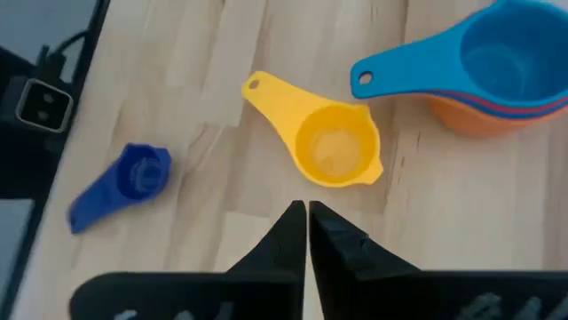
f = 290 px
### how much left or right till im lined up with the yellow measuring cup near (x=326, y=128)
right by 0.026 metres

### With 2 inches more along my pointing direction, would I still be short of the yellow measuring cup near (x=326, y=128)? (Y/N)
Y

